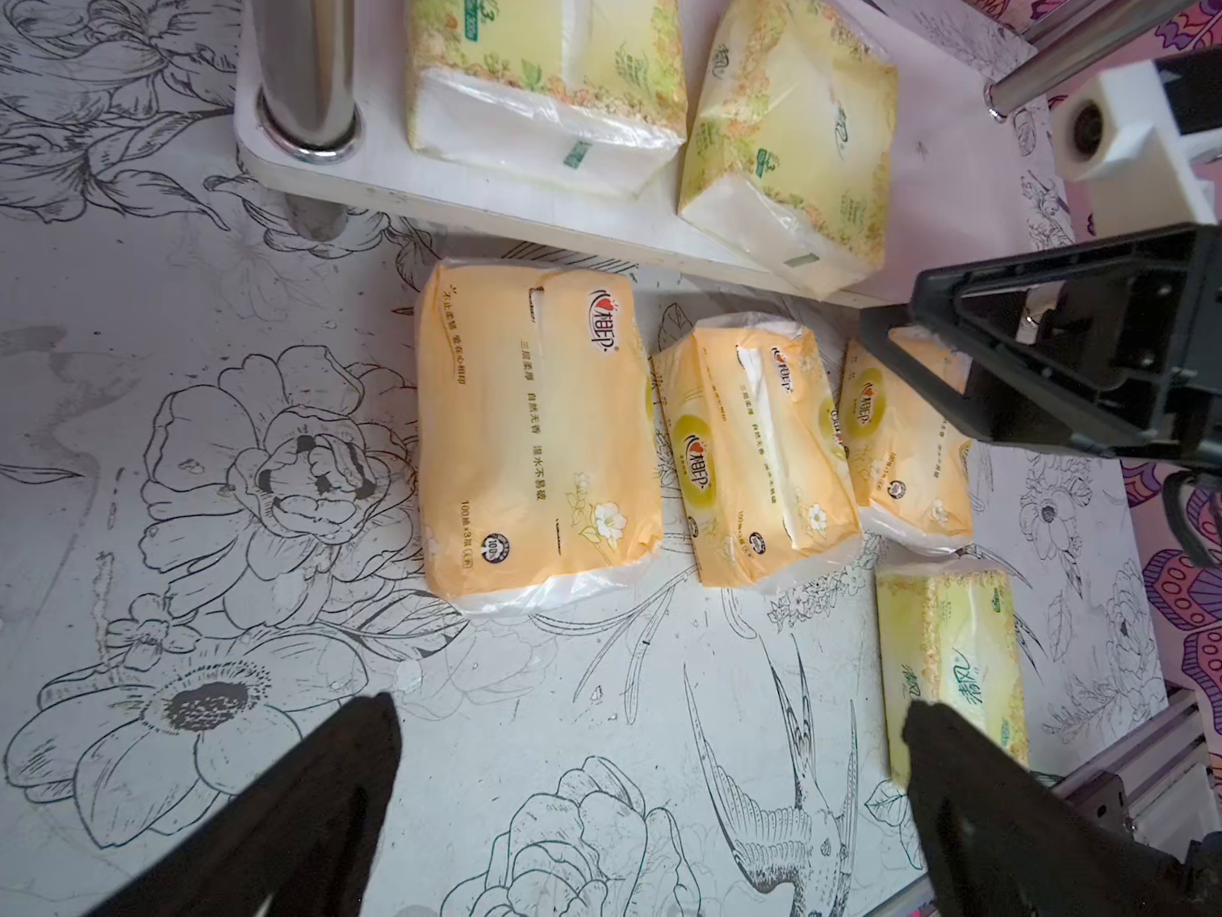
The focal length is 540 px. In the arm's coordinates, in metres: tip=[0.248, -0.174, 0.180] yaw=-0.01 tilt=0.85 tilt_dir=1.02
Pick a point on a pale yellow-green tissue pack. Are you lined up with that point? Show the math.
Pale yellow-green tissue pack: pixel (945, 605)
Going straight down, the gripper lands at: (459, 629)
Gap right in the image ~ 0.285 m
Gap up in the image ~ 0.000 m
Image right, in the arm's axes = (cos(yaw), sin(yaw)) = (cos(-0.01), sin(-0.01)) = (1.000, -0.010)
Image up, in the arm's axes = (-sin(yaw), cos(yaw)) = (0.010, 1.000)
Move = gap right * image right + gap up * image up = 0.285 * (1.000, -0.010) + 0.000 * (0.010, 1.000) = (0.285, -0.003) m
New position = tip + move = (0.248, -0.174) + (0.285, -0.003) = (0.533, -0.177) m
Length of the move = sqrt(0.285**2 + (-0.003)**2) = 0.285 m
Lined up (within 0.02 m)? 0.285 >= 0.02, so no
